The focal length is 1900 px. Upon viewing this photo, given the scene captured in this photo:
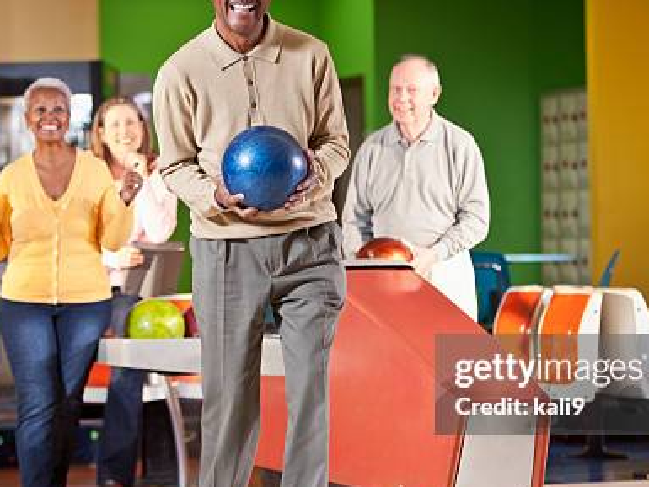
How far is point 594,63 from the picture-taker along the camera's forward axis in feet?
48.2

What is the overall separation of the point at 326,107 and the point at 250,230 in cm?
36

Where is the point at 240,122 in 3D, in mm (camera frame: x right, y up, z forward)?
(-195, 280, 4395)

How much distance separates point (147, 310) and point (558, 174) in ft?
34.8

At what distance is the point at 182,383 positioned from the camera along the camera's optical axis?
7755 millimetres

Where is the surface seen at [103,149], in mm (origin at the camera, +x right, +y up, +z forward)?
(-880, 376, 7594)

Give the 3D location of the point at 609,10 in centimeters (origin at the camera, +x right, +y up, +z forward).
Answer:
(220, 179, 1467)

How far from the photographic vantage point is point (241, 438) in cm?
444

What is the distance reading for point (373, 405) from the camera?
17.9ft

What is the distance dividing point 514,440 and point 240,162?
1443mm

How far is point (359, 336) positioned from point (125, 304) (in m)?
2.27

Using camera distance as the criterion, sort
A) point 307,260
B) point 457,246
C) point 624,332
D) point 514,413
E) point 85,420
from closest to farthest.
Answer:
point 307,260
point 514,413
point 457,246
point 624,332
point 85,420

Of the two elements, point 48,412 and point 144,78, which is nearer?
point 48,412

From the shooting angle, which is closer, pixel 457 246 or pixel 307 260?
pixel 307 260

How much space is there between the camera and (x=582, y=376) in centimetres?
792

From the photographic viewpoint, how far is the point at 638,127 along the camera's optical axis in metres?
14.8

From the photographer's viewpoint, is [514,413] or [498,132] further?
[498,132]

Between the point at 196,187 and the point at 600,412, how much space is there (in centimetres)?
459

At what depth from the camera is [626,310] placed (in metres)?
7.77

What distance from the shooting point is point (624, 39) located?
1472 cm

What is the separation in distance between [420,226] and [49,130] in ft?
4.13

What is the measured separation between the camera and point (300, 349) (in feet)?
14.3

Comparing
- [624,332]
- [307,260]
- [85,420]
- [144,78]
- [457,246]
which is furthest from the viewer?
[144,78]
